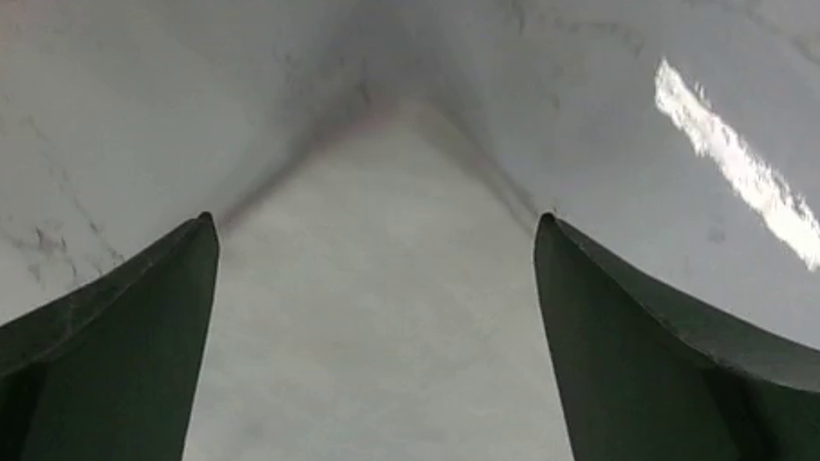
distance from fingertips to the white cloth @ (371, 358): 0.059 m.
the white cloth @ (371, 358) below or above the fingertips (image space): Below.
